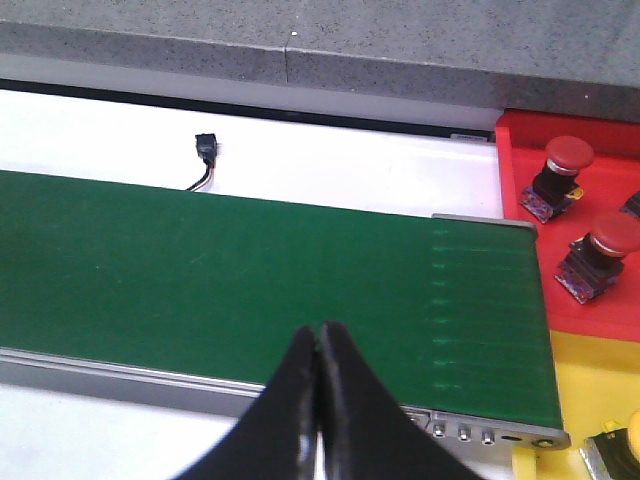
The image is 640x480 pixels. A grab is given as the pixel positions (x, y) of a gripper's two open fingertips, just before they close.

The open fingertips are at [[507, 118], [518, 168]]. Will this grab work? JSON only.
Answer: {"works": false, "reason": "slips"}

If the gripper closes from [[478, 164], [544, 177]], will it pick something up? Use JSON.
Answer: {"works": false, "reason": "finger_hits_object"}

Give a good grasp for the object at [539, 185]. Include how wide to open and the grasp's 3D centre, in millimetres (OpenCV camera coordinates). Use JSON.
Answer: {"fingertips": [[519, 163], [596, 190]], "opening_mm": 65, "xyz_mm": [209, -45, 432]}

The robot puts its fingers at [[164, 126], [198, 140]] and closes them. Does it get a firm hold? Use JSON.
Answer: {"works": false, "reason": "finger_hits_object"}

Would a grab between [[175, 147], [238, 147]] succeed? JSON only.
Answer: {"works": true}

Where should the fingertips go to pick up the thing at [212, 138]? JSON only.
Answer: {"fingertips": [[191, 140], [224, 157]]}

